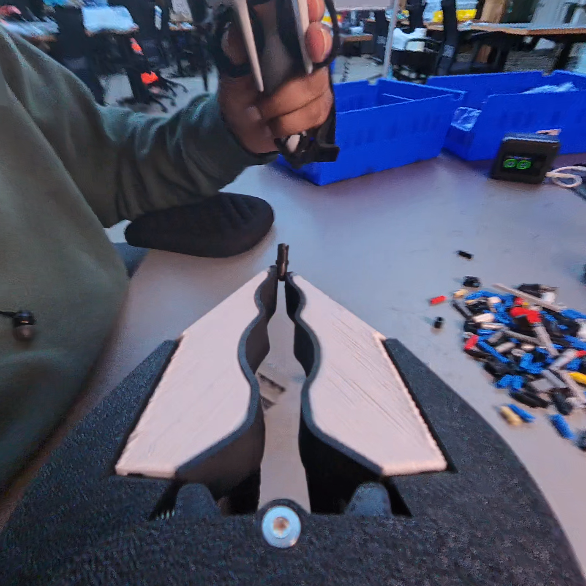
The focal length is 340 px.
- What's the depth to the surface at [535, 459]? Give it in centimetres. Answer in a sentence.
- Along the camera's viewing axis, the surface at [535, 459] is 20.5 centimetres out.
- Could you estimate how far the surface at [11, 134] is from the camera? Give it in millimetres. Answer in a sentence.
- The z-distance from the camera to the surface at [11, 134] is 285 millimetres.
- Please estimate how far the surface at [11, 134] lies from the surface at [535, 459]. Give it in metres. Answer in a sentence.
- The vector from the surface at [11, 134] to the surface at [535, 459] has a length of 0.454 metres.
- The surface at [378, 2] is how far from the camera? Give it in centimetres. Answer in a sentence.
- Relative to the camera, the surface at [378, 2] sits at a depth of 213.3 centimetres.
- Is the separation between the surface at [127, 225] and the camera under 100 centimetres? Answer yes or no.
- Yes.
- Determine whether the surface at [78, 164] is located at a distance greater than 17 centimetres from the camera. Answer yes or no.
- Yes.
